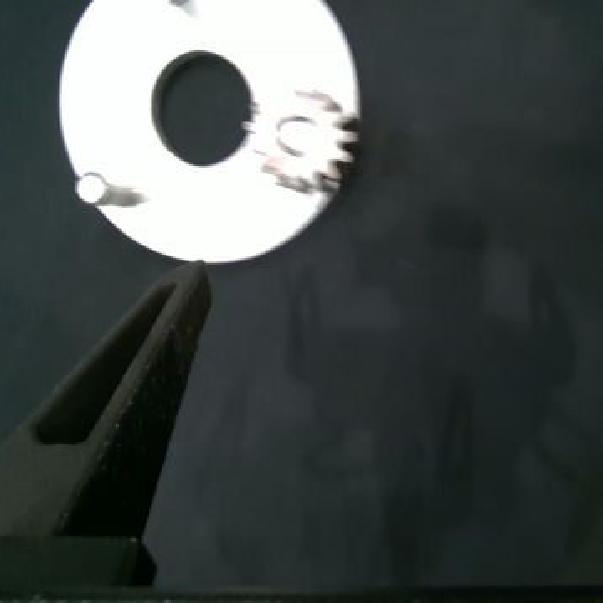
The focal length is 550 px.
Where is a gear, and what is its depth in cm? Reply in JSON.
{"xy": [302, 136], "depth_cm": 21.0}
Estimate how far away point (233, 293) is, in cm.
26.1
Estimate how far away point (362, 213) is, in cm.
24.9
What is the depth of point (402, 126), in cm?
24.2
